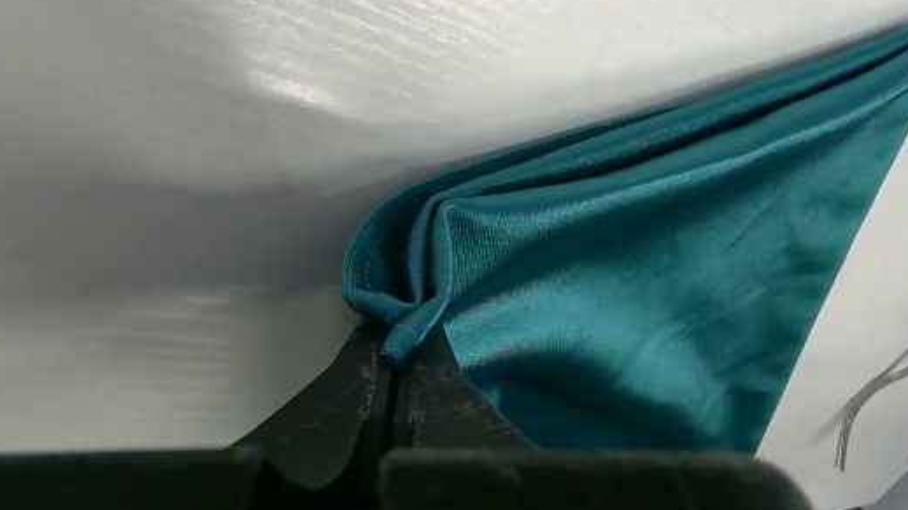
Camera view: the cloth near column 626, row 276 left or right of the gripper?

Right.

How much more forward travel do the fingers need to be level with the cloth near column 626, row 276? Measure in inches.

1.7 inches.

